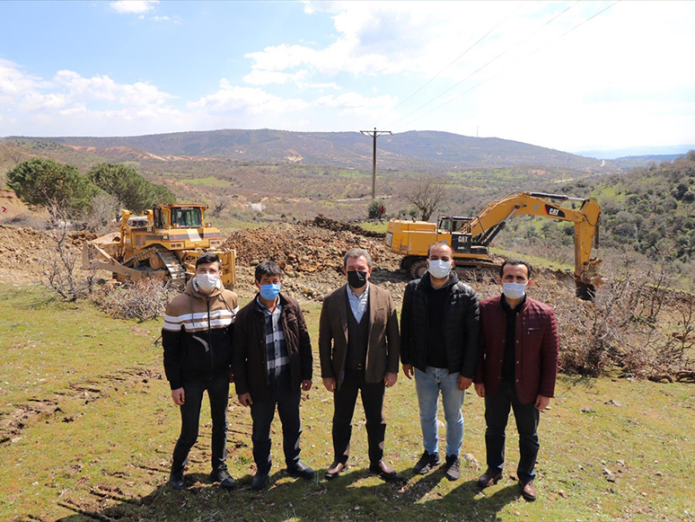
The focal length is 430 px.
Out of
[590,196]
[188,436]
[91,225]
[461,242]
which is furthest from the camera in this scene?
[590,196]

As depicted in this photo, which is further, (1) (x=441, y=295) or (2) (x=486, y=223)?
(2) (x=486, y=223)

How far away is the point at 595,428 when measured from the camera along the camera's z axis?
18.5ft

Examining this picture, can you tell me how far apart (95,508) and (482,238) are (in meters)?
14.0

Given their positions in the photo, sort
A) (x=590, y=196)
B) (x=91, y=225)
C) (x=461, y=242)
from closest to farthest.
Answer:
1. (x=461, y=242)
2. (x=91, y=225)
3. (x=590, y=196)

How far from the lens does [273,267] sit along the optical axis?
143 inches

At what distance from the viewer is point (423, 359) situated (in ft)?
12.4

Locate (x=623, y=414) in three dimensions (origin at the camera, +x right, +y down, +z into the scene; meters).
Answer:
(3.93, 2.19, 6.09)

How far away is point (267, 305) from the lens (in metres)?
3.68

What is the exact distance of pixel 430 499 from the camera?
3.68 metres

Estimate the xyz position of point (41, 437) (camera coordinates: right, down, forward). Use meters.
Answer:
(-3.45, 1.99, 4.82)

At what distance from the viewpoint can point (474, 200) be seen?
4688 cm

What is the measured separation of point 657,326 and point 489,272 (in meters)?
4.82

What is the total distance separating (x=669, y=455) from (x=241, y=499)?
15.9 ft

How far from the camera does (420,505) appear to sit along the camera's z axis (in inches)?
142

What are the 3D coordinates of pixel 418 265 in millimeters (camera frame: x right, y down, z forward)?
(2550, 160, 15273)

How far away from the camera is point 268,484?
385 cm

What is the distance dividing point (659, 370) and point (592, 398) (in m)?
2.21

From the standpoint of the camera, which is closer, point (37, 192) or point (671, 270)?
point (671, 270)

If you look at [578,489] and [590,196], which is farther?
[590,196]

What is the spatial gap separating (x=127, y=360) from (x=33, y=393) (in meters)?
1.57

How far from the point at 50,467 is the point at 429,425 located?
3718mm

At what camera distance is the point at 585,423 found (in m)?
5.79
